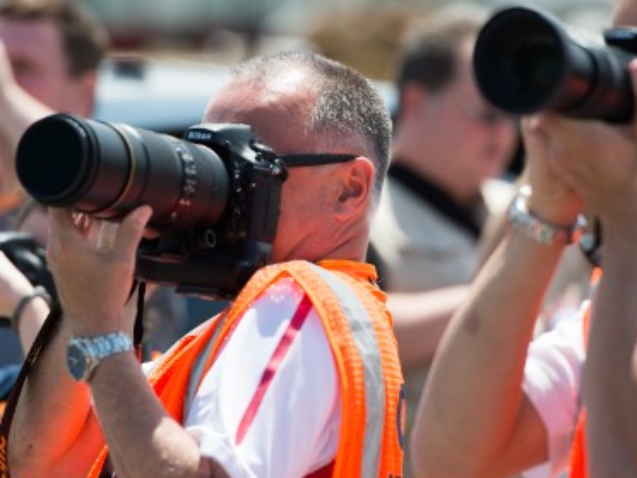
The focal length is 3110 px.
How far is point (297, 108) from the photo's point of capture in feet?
13.8

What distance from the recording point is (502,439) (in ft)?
14.4

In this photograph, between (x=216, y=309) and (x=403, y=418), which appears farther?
(x=216, y=309)

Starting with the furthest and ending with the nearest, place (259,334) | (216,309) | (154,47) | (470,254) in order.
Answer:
(154,47)
(470,254)
(216,309)
(259,334)

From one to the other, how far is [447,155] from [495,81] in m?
4.73

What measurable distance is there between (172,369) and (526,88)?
66 centimetres

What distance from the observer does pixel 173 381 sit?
396 cm

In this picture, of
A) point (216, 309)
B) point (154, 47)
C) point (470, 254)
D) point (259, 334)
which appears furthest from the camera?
point (154, 47)

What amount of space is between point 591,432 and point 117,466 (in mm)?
621

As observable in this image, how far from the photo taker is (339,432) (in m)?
3.74

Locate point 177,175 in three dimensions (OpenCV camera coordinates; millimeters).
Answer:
(-172, -77, 3783)

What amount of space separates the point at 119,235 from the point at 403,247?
4362 millimetres

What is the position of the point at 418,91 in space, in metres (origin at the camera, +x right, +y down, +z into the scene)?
(0.28, -0.41, 8.75)

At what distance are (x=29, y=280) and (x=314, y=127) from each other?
4.30 feet

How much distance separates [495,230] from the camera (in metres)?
7.10

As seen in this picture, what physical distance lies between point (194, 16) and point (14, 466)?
1370 inches

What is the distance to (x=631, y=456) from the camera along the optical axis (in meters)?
3.79

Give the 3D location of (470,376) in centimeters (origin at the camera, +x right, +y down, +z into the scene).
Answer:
(21, 19, 425)

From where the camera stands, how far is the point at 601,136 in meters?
3.75

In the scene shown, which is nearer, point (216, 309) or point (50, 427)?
point (50, 427)

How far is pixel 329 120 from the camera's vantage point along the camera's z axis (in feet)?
13.9

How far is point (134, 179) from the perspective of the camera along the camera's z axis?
11.9ft
